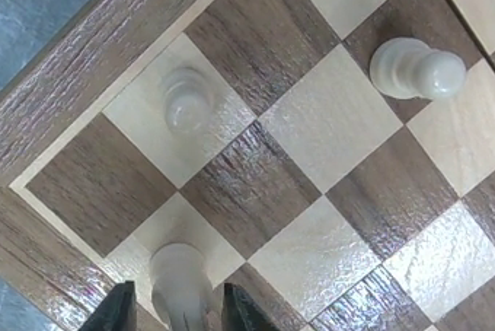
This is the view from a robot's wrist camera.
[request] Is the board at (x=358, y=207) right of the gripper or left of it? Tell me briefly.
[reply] Going by the photo, right.
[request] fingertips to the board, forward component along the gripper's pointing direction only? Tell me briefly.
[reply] The board is 3.1 centimetres ahead.
